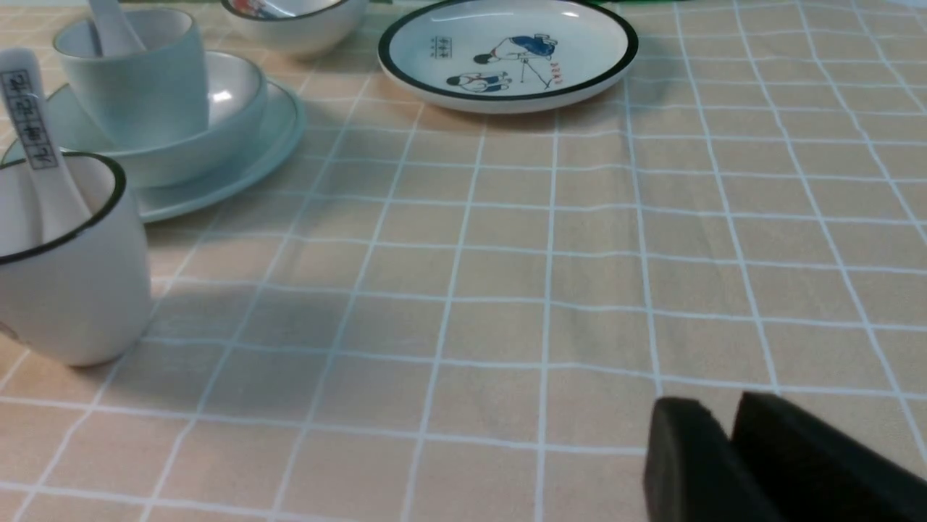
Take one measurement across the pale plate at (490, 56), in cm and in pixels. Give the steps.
Actual size ≈ 18.3 cm
Edges: (379, 56), (634, 56)
Size in pixels = 634 - 379 = 255 px
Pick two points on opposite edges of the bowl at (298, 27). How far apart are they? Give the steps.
Actual size ≈ 8.8 cm
Edges: (234, 28), (355, 28)
Size in pixels = 355 - 234 = 121 px
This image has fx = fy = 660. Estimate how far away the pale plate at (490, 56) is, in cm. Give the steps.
Distance = focal length · actual size / size in pixels = 660 · 18.3 / 255 = 47.4 cm
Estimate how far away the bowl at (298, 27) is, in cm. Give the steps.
Distance = focal length · actual size / size in pixels = 660 · 8.8 / 121 = 48.0 cm
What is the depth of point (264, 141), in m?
0.404
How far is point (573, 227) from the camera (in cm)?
36.5
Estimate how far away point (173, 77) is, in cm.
35.4
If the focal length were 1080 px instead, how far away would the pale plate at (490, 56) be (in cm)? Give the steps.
Distance = focal length · actual size / size in pixels = 1080 · 18.3 / 255 = 77.5 cm
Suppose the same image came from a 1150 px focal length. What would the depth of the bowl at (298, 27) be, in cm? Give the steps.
Distance = focal length · actual size / size in pixels = 1150 · 8.8 / 121 = 83.6 cm
